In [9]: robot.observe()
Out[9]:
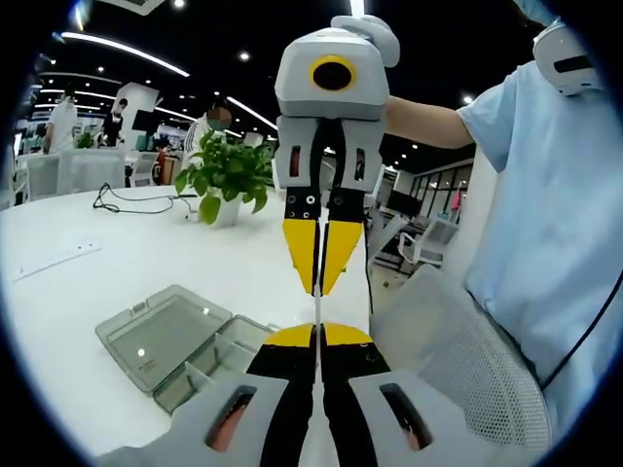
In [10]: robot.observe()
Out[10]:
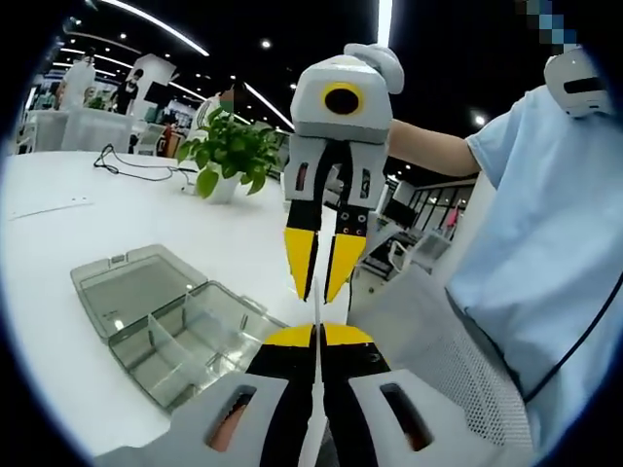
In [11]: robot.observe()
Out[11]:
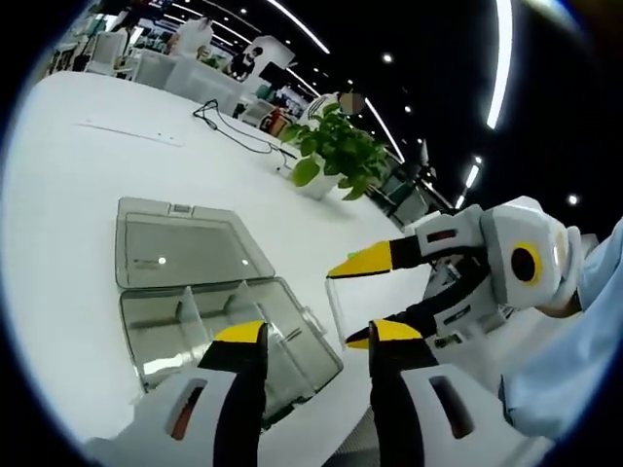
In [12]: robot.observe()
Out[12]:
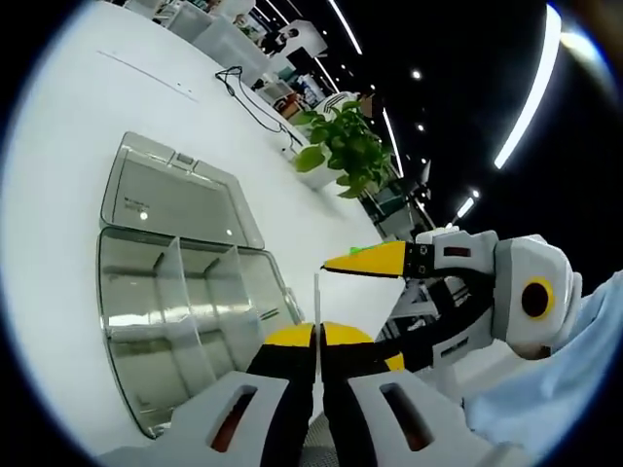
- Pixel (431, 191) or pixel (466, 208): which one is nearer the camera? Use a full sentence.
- Of pixel (431, 191) and pixel (466, 208), the camera is closer to pixel (466, 208).
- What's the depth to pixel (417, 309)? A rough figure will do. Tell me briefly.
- From the lens, pixel (417, 309) is about 1.19 metres away.
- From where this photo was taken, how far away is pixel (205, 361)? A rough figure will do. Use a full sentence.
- Relative to the camera, pixel (205, 361) sits at a depth of 0.08 metres.
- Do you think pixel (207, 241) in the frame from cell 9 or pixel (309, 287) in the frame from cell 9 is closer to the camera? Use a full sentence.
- Depth-wise, of pixel (207, 241) in the frame from cell 9 and pixel (309, 287) in the frame from cell 9, the nearer is pixel (309, 287) in the frame from cell 9.
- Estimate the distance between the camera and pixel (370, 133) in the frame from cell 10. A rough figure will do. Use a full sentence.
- Looking through the camera, pixel (370, 133) in the frame from cell 10 is about 0.14 metres away.
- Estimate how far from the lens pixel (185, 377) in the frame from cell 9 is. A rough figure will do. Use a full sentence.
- The camera is separated from pixel (185, 377) in the frame from cell 9 by 0.13 metres.
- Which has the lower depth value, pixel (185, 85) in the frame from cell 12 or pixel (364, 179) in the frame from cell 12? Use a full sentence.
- Measured from the camera, the closer of pixel (185, 85) in the frame from cell 12 and pixel (364, 179) in the frame from cell 12 is pixel (185, 85) in the frame from cell 12.
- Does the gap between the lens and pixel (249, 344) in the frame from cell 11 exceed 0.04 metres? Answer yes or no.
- yes
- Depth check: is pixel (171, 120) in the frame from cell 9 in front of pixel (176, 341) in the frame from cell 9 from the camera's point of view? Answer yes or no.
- no
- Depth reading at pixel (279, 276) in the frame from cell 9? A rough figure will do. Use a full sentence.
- From where the picture was taken, pixel (279, 276) in the frame from cell 9 is about 0.45 metres away.
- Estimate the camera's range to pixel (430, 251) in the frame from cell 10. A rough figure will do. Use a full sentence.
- The range from the camera to pixel (430, 251) in the frame from cell 10 is 2.09 metres.
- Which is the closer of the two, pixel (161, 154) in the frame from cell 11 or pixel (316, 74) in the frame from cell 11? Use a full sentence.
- Measured from the camera, the closer of pixel (161, 154) in the frame from cell 11 and pixel (316, 74) in the frame from cell 11 is pixel (161, 154) in the frame from cell 11.
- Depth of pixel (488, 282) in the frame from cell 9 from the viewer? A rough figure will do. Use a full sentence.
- The picture puts pixel (488, 282) in the frame from cell 9 at a depth of 0.19 metres.
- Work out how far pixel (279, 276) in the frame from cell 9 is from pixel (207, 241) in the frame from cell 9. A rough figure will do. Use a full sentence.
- Pixel (279, 276) in the frame from cell 9 and pixel (207, 241) in the frame from cell 9 are 0.23 metres apart.
